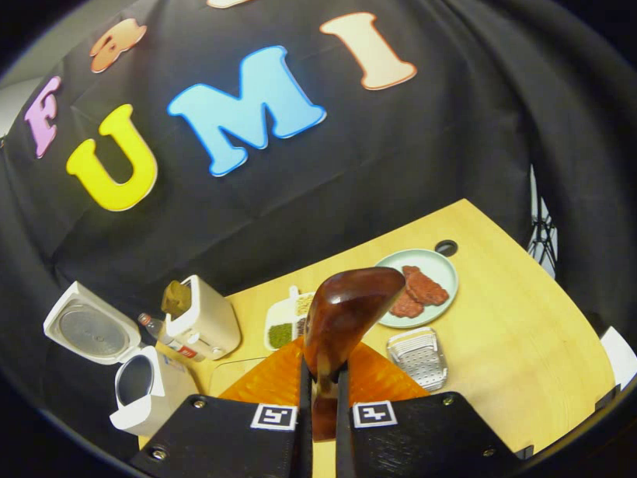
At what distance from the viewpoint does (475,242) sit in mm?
492

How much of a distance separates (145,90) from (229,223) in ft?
1.750

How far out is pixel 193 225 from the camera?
68.4 cm

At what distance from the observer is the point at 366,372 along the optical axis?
0.097 metres

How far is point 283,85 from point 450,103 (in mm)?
462

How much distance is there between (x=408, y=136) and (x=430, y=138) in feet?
0.228

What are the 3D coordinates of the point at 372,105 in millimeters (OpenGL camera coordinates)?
(141, 396, -556)

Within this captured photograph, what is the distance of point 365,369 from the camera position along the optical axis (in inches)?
3.92

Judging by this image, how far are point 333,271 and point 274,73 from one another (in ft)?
2.001

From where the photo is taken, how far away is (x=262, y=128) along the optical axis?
578mm

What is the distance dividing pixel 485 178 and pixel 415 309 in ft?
1.778

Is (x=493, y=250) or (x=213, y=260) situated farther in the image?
(x=213, y=260)

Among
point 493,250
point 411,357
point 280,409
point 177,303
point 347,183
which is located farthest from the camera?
point 347,183

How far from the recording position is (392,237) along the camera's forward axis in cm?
64.0

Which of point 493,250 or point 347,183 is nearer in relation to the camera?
point 493,250

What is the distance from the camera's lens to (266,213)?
2.298 feet

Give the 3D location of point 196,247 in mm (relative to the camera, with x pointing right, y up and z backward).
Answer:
(-385, -32, -719)

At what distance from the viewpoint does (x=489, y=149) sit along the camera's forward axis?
582mm

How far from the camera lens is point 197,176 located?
61.4 cm

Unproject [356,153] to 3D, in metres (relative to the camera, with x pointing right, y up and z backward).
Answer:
(0.101, 0.259, -0.627)

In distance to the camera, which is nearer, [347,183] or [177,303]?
[177,303]

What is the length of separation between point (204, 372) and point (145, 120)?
31.41 inches

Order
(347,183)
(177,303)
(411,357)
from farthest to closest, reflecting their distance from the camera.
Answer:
(347,183) → (177,303) → (411,357)
